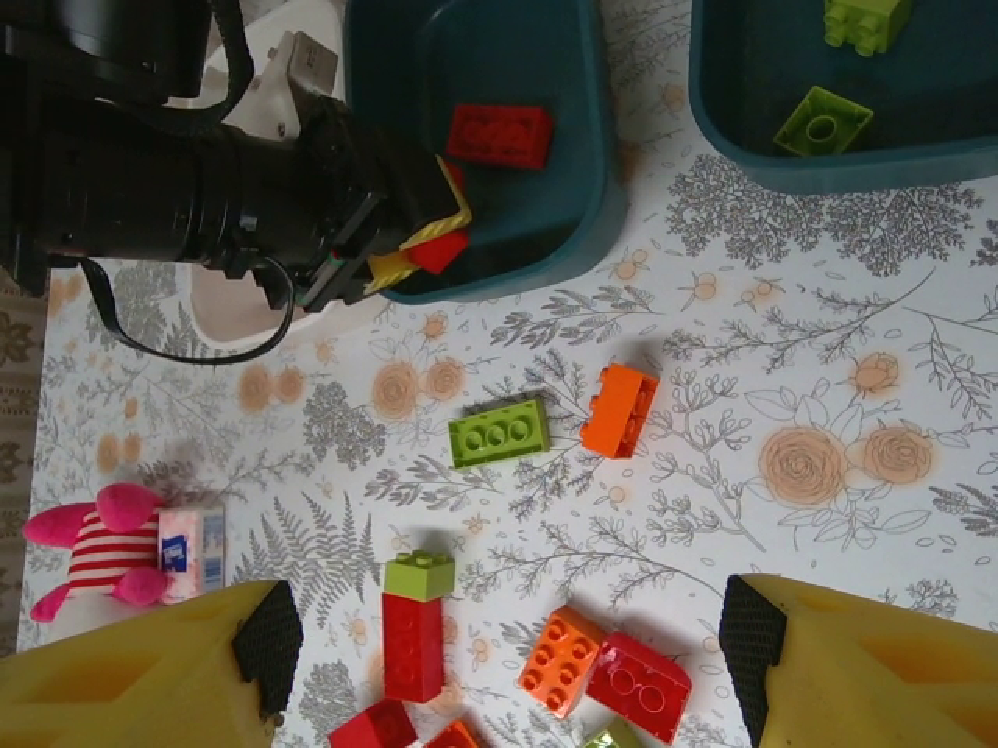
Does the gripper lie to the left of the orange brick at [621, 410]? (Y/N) Y
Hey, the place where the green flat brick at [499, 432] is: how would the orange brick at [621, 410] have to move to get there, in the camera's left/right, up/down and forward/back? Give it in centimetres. left 6.3; down 1.7; forward 6.0
